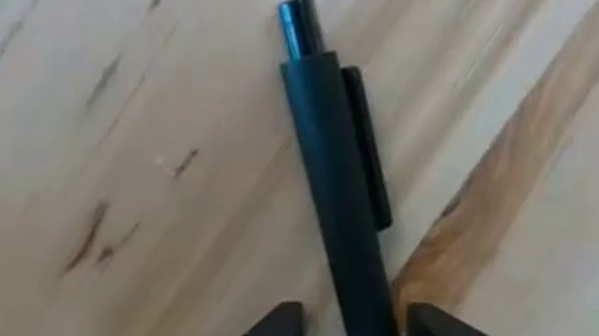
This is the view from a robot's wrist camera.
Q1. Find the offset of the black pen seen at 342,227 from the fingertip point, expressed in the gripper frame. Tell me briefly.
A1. Roughly 0.2 inches left, 0.9 inches up and 0.1 inches back.

